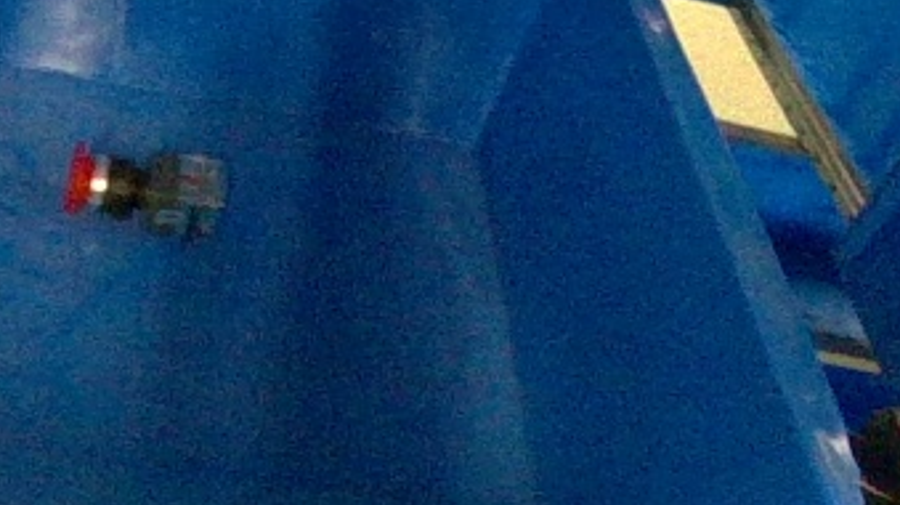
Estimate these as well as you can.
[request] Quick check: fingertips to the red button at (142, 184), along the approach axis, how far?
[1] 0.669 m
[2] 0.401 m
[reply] 2
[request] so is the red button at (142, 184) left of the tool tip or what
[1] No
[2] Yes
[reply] 2
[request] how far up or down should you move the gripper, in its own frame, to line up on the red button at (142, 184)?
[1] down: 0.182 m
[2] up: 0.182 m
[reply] 1
